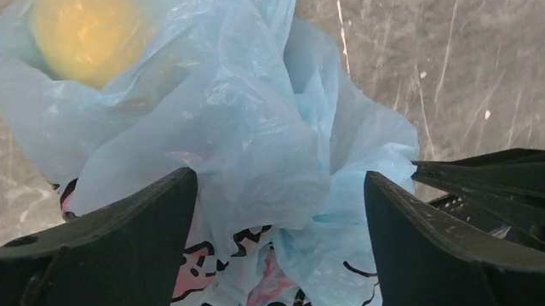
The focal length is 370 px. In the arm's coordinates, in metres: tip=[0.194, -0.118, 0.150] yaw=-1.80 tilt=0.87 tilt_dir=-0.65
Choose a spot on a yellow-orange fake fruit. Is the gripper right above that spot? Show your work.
Yellow-orange fake fruit: at (83, 21)
Where the gripper would land: (277, 175)
Offset right in the picture ≈ -0.071 m
Offset up in the picture ≈ 0.065 m
Picture right, in the arm's axes = (cos(yaw), sin(yaw)) = (cos(-1.80), sin(-1.80)) = (-0.227, -0.974)
Picture up, in the arm's axes = (-sin(yaw), cos(yaw)) = (0.974, -0.227)
Move = offset right × picture right + offset up × picture up = -0.071 × (-0.227, -0.974) + 0.065 × (0.974, -0.227) = (0.079, 0.054) m
New position = tip + move = (0.194, -0.118) + (0.079, 0.054) = (0.273, -0.064) m
Length of the move = √(0.079² + 0.054²) = 0.096 m
Lined up (within 0.02 m)? 0.096 ≥ 0.02, so no
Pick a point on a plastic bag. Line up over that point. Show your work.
Plastic bag: at (232, 115)
Where the gripper would land: (277, 175)
Offset right in the picture ≈ -0.017 m
Offset up in the picture ≈ 0.026 m
Picture right, in the arm's axes = (cos(yaw), sin(yaw)) = (cos(-1.80), sin(-1.80)) = (-0.227, -0.974)
Picture up, in the arm's axes = (-sin(yaw), cos(yaw)) = (0.974, -0.227)
Move = offset right × picture right + offset up × picture up = -0.017 × (-0.227, -0.974) + 0.026 × (0.974, -0.227) = (0.029, 0.011) m
New position = tip + move = (0.194, -0.118) + (0.029, 0.011) = (0.223, -0.107) m
Length of the move = √(0.029² + 0.011²) = 0.031 m
Lined up before moving (within 0.02 m)? 0.031 ≥ 0.02, so no
